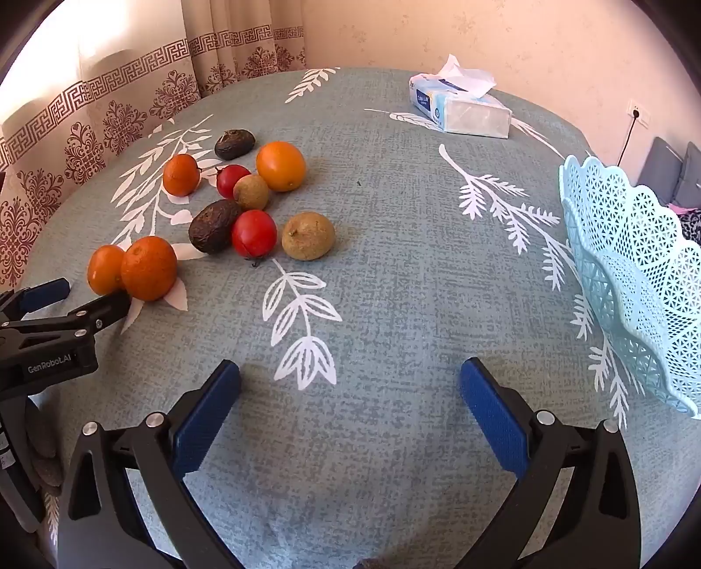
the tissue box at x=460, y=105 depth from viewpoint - 22 centimetres
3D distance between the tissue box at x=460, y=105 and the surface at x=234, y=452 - 34 centimetres
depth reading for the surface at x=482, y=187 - 18 centimetres
